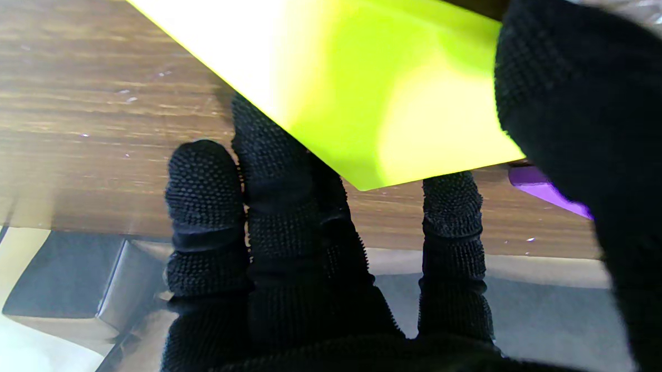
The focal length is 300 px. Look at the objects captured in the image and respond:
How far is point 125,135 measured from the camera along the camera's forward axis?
116 mm

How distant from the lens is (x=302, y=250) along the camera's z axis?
3.42 inches

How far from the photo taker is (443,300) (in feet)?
0.361

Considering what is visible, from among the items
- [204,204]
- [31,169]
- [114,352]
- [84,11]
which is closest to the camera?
[84,11]

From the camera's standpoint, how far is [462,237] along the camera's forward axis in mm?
112

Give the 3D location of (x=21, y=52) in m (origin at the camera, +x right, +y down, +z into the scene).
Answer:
(-0.076, -0.033, 0.077)

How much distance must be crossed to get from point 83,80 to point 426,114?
0.307 feet

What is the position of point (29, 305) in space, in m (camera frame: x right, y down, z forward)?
(-0.356, 0.141, 0.377)

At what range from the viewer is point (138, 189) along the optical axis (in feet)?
0.594

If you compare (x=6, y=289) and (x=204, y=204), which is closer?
(x=204, y=204)

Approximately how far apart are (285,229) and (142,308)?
15.56 inches

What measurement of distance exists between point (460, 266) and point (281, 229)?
0.069 m

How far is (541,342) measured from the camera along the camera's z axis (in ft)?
1.127

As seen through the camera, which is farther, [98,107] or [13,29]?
[98,107]

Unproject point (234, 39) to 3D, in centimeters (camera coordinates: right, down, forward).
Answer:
(-2.1, -3.1, 6.5)

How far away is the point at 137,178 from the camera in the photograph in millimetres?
162

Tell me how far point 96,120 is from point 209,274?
0.225 feet

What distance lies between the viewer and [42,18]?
0.217 ft

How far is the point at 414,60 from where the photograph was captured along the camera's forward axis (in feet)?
0.207

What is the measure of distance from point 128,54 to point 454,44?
7.5 centimetres

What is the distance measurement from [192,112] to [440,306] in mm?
108

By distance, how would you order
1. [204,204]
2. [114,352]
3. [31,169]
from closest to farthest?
1. [204,204]
2. [31,169]
3. [114,352]

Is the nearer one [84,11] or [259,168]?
[84,11]
